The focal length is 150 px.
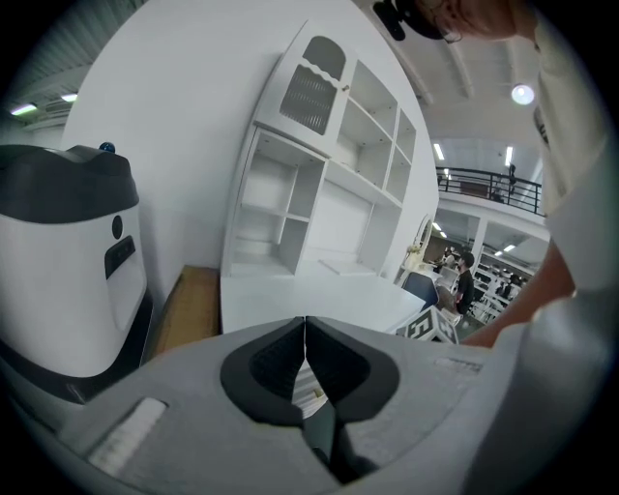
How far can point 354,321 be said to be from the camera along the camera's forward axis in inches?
16.18

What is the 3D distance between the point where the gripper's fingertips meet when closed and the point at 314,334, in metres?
0.02

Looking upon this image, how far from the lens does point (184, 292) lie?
40.4 cm

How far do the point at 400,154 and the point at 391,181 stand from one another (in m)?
0.23

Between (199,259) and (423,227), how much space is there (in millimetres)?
2577

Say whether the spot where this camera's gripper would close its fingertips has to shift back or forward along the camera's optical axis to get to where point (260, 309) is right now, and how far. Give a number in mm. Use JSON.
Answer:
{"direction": "forward", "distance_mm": 252}

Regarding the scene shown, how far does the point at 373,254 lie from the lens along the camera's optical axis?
3.491 ft

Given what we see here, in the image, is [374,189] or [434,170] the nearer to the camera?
[374,189]

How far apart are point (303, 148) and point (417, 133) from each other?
1042 mm

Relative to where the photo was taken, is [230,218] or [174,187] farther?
[174,187]

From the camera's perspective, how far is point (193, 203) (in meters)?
0.53

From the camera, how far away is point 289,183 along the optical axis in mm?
717

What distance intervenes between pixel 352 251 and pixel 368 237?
173mm

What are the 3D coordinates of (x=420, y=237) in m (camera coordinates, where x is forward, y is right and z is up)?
(1.851, 1.687, 0.109)

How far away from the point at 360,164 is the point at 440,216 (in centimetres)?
526.6

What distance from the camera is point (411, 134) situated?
0.80m

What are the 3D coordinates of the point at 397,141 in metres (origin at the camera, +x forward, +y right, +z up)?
(0.898, 0.710, 0.812)

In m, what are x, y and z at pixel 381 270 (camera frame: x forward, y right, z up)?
(1.011, 0.559, -0.191)

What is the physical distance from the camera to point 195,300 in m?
0.40

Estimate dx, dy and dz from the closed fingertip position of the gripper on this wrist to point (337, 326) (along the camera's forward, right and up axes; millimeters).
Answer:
(-26, 11, 2)

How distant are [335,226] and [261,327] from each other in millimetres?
923

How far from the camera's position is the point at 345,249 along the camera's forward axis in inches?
42.70

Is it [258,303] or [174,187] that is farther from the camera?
[174,187]

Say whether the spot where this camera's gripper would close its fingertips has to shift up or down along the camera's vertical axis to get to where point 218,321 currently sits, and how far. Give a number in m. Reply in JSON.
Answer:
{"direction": "down", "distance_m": 0.178}

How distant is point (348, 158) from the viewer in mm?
846

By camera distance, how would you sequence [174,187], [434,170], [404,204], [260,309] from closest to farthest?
[260,309]
[174,187]
[404,204]
[434,170]

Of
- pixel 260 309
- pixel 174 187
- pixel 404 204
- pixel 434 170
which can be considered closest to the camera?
pixel 260 309
